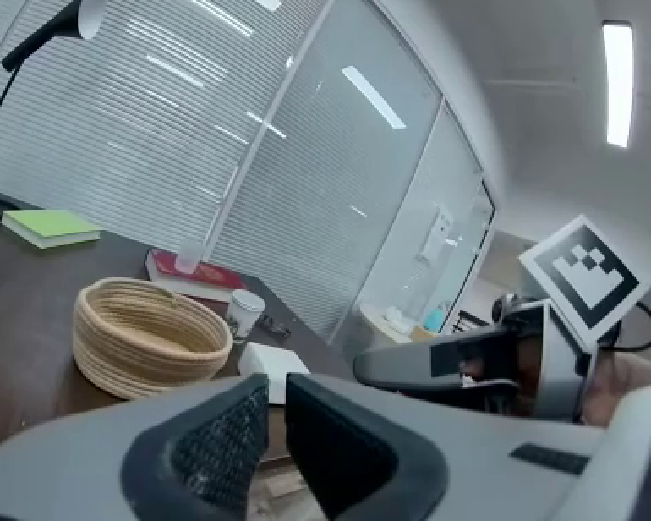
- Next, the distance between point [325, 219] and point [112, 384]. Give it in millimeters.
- roughly 1226 mm
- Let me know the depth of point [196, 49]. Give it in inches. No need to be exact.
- roughly 27 in
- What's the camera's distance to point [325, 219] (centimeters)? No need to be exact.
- roughly 135 cm
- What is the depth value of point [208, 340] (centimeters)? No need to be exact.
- roughly 34 cm
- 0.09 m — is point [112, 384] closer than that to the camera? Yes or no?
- no
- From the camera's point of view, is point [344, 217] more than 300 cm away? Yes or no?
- no
